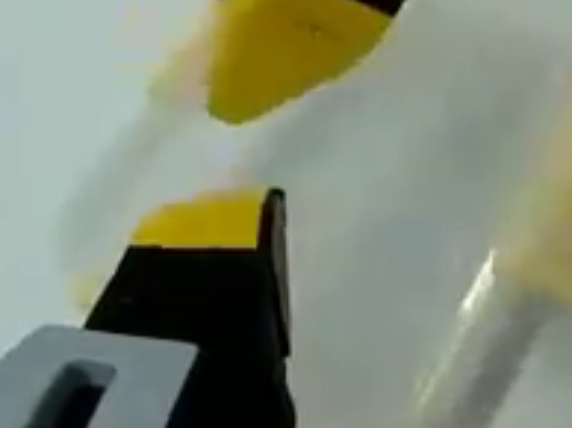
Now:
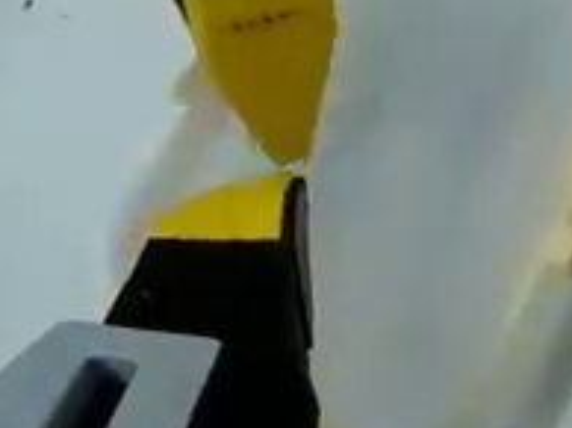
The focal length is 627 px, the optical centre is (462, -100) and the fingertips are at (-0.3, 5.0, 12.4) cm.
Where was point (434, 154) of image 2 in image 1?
[389, 180]
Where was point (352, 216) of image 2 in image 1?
[302, 230]
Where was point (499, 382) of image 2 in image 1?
[431, 394]
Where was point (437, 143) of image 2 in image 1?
[393, 169]
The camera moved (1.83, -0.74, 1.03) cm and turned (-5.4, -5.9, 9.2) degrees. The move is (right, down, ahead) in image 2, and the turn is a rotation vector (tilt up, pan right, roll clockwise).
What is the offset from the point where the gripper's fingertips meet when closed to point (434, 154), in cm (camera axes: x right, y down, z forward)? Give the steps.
Same point in image 1: (389, 180)
Lens distortion: significant, but it mostly cancels in the depth
Corrected for the turn = (389, 180) rotated by (5.4, 5.9, -9.2) degrees = (494, 114)
Shift in x = 494 - 434 = 60 px
Pixels from centre = 494 - 462 = 32 px
Depth = (focal length * move right - pixels from centre * move ahead) / shift = (627 * 1.83 - 32 * 1.03) / 60 = (1147.41 - 32.96) / 60 = 1114.45 / 60 = 18.6 cm
Right of the camera ~ -0.9 cm
Down from the camera ~ 8.0 cm
Offset = (right, down, depth) - fingertips = (-0.9, 8.0, 18.6) - (-0.3, 5.0, 12.4) = (-0.6, 3.0, 6.2) cm
Between the fingers? no
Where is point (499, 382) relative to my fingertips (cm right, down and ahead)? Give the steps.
Same point in image 1: (431, 394)
Lens distortion: too large to triangulate
Depth ~ 13.6 cm
Right of the camera ~ 1.0 cm
Down from the camera ~ 13.4 cm
Offset = (right, down, depth) - fingertips = (1.0, 13.4, 13.6) - (-0.3, 5.0, 12.4) = (1.3, 8.4, 1.2) cm
Between the fingers? no
